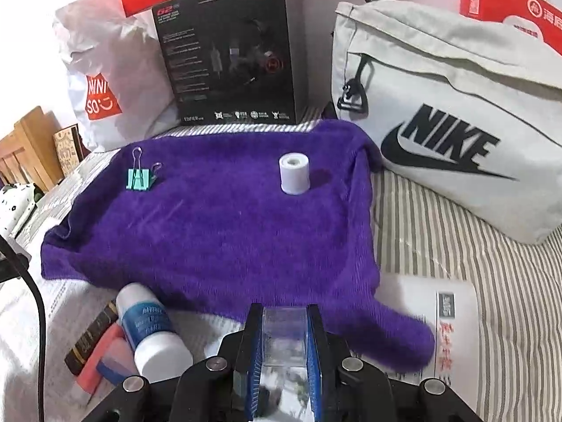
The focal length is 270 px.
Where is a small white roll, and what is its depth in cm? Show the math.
Location: (294, 173)
Endpoints: (293, 152), (295, 194)
Size in the image = √((295 − 293)² + (194 − 152)²) = 42 px
Actual size ≈ 4.3 cm
Distance = focal length × actual size ÷ size in the image = 270 × 4.3 ÷ 42 = 27.6 cm
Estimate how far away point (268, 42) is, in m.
0.289
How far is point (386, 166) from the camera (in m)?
0.285
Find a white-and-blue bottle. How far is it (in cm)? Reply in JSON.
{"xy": [146, 326], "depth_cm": 14.8}
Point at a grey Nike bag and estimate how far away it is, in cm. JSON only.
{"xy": [476, 119], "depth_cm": 17.6}
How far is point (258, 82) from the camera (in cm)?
34.1
